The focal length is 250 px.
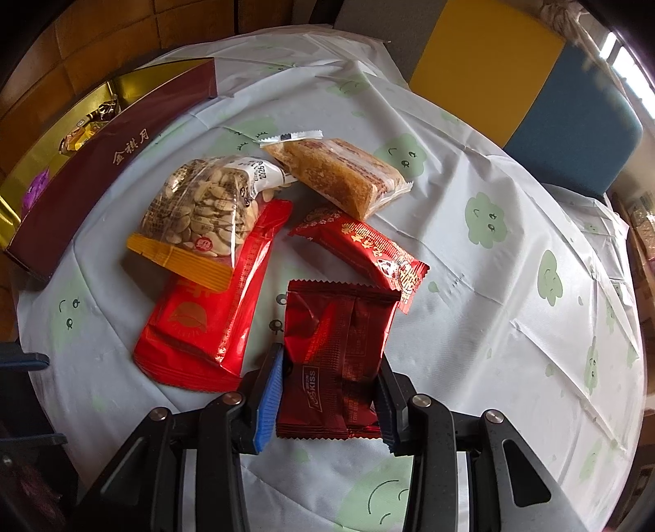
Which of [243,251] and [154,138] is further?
[154,138]

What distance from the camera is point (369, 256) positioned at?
0.425ft

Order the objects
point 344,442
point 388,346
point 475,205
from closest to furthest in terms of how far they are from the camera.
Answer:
point 344,442 → point 388,346 → point 475,205

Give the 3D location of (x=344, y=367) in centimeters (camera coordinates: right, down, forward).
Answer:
(0.8, 3.4, 10.1)

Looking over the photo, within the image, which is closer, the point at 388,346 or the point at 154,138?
the point at 388,346

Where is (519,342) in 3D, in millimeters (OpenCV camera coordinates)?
(142, 42, 140)

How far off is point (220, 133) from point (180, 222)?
0.406 ft

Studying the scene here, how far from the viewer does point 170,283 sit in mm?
112

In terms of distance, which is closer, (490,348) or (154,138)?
(490,348)

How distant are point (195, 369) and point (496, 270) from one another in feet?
0.67

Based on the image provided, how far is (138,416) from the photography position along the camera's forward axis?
0.09 meters

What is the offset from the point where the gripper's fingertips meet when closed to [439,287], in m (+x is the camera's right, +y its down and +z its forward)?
(0.071, -0.035, 0.018)

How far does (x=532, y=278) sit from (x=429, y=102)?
0.865ft

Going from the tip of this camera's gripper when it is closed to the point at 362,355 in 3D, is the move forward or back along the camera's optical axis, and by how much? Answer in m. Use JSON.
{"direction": "back", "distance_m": 0.028}

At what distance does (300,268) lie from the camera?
0.14 m

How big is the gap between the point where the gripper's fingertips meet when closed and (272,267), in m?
0.06

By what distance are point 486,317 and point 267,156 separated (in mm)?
192

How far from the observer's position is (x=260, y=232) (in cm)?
13.1

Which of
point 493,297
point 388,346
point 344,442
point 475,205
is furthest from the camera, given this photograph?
point 475,205

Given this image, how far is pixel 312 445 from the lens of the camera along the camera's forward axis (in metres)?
0.10

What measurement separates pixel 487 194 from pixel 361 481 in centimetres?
24.8

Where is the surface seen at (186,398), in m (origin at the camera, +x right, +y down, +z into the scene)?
(-0.069, 0.056, 0.102)

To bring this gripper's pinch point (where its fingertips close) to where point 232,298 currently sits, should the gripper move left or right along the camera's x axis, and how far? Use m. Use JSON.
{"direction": "left", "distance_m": 0.045}

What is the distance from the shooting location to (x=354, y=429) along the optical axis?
0.322ft

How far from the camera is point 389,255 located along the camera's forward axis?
0.436 feet

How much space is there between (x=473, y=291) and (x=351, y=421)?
11.6 cm

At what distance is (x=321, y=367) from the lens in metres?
0.10
